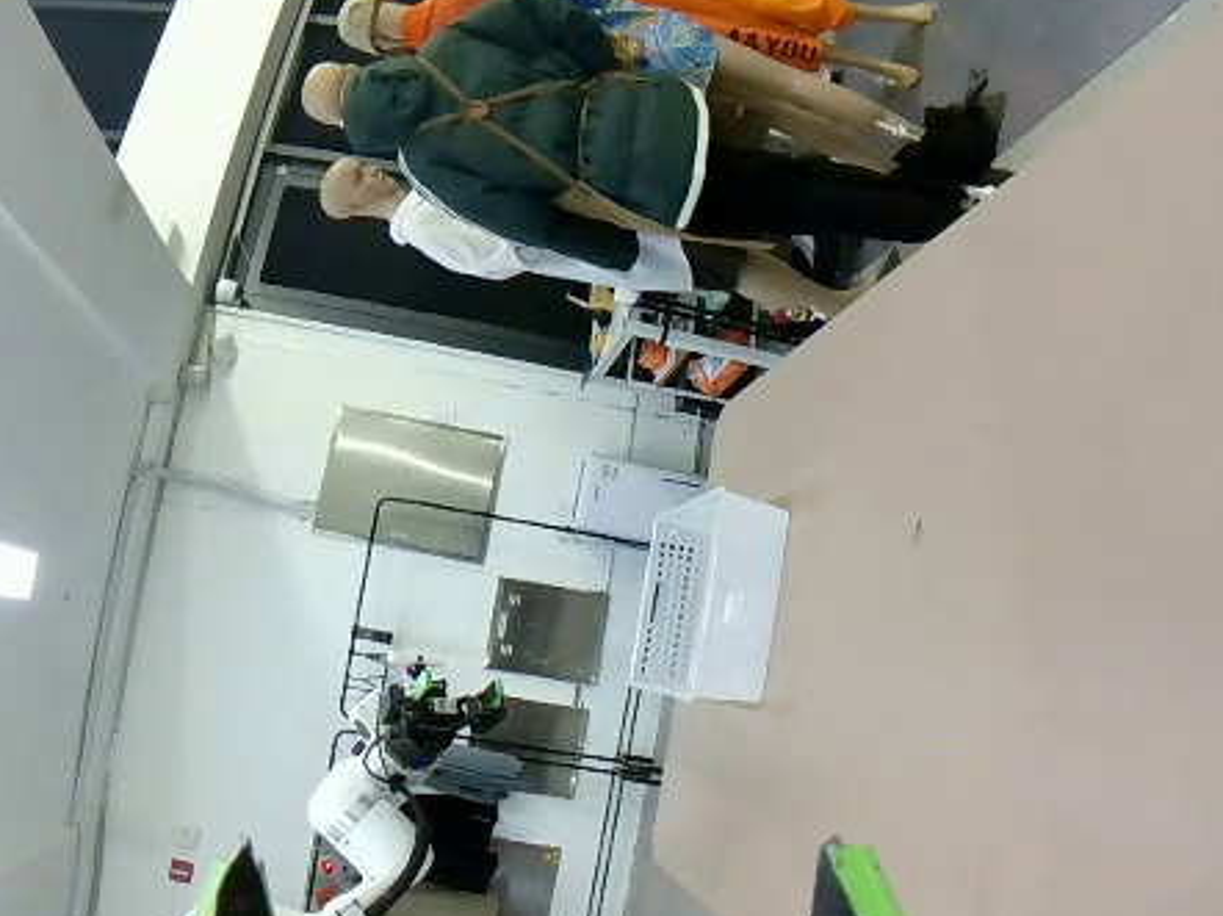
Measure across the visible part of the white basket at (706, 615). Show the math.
Actual span: about 19.7 cm
Edge pixels: (695, 695), (726, 489)
Apparent span = sqrt((726 - 695)^2 + (695 - 489)^2) = 208 px
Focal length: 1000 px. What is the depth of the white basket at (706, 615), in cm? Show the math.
Distance from the camera = focal length * actual span / apparent span = 1000 * 19.7 / 208 = 94.7 cm
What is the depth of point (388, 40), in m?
2.155
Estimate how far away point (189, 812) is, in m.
4.027
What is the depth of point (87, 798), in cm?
378.1
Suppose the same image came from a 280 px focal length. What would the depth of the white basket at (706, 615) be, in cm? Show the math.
Distance from the camera = focal length * actual span / apparent span = 280 * 19.7 / 208 = 26.5 cm
